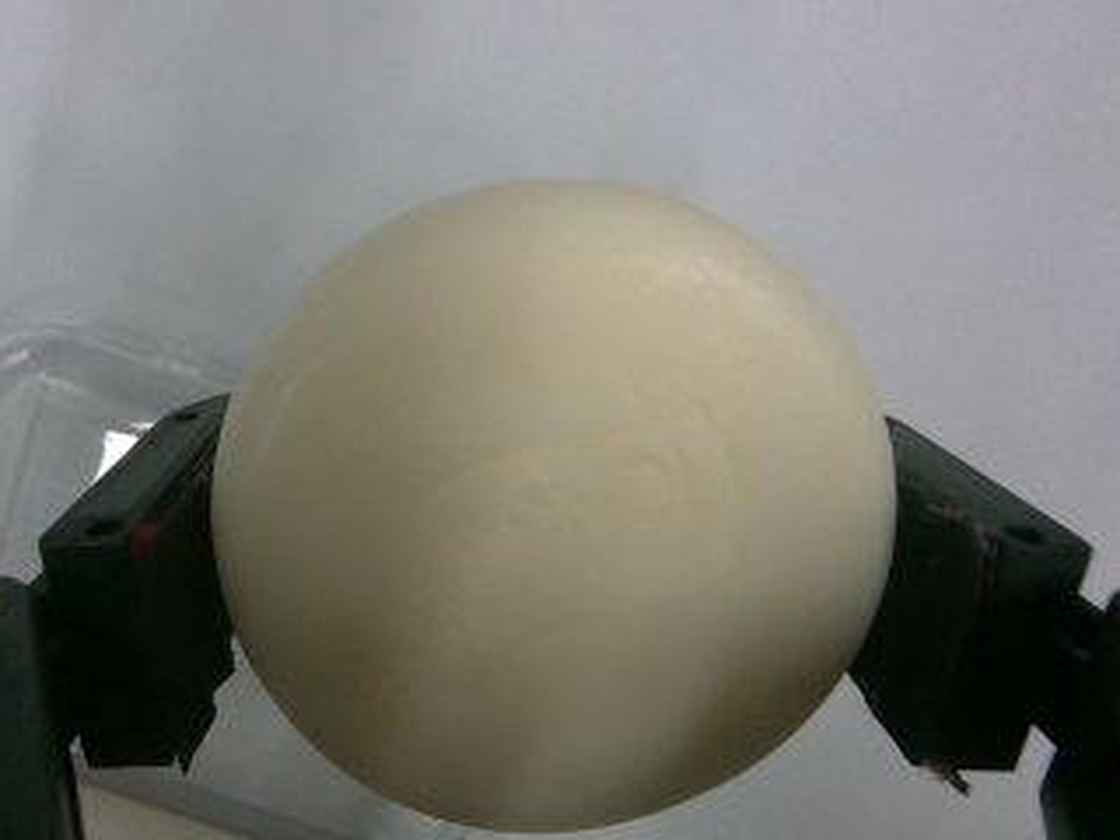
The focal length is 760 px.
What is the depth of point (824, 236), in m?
0.16
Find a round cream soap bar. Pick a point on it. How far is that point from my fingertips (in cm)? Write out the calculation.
Where the fingertips would meet: at (516, 470), depth: about 11.4 cm
Round cream soap bar: at (558, 477), depth: about 6.8 cm
Ahead = object depth - fingertip depth = 6.8 - 11.4 = -4.6 cm
Right of the fingertips: about 0.0 cm
Down from the fingertips: about -0.2 cm
Total distance = sqrt(ahead^2 + right^2 + down^2) = sqrt((-4.6)^2 + 0.0^2 + (-0.2)^2) = 4.6 cm
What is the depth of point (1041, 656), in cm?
7.0
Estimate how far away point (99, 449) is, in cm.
16.9
